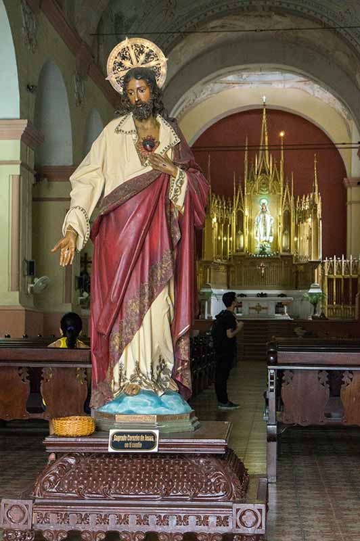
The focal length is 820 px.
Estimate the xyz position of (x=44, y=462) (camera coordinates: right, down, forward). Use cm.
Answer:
(-110, 156, 668)

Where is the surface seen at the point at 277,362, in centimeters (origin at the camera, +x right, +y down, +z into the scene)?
(78, 73, 653)

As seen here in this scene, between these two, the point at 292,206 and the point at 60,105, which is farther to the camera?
the point at 292,206

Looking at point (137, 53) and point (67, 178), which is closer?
point (137, 53)

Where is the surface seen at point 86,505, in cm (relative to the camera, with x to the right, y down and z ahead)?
(-46, 116, 406)

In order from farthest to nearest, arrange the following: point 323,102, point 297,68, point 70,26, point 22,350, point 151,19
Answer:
point 323,102 > point 297,68 > point 151,19 > point 70,26 > point 22,350

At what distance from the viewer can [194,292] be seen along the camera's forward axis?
471 centimetres

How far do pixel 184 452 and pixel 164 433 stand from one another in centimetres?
17

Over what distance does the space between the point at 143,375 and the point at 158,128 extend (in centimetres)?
145

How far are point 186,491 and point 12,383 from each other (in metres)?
3.55

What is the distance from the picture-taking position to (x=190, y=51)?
889 inches

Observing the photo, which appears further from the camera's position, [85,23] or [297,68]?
[297,68]

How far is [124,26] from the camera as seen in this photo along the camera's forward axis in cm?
1923

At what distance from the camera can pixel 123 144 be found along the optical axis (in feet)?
15.7

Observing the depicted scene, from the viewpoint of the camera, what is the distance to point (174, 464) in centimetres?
412

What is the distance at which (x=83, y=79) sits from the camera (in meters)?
16.8

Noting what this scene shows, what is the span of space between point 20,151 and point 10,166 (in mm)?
266

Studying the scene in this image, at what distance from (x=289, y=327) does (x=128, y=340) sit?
19.0 meters

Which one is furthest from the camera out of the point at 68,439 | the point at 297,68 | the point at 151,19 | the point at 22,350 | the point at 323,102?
the point at 323,102

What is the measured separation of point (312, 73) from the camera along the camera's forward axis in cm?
2334

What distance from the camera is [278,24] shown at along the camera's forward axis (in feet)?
71.4

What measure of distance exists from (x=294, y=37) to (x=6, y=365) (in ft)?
57.6

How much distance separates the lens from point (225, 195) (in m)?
27.9
